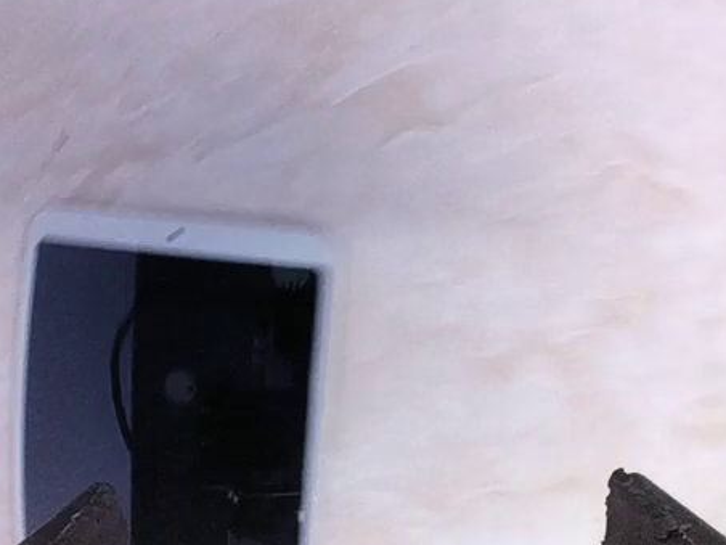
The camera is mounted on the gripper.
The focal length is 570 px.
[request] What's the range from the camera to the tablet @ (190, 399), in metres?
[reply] The tablet @ (190, 399) sits about 0.198 m away.
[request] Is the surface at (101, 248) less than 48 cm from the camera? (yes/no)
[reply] yes
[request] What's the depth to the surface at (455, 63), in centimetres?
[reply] About 22.0 cm.
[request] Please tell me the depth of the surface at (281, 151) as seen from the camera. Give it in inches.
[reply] The depth is 8.2 in.
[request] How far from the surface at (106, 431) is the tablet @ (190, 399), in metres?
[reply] My estimate is 0.036 m.
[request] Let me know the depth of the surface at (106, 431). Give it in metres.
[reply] 0.192 m from the camera.
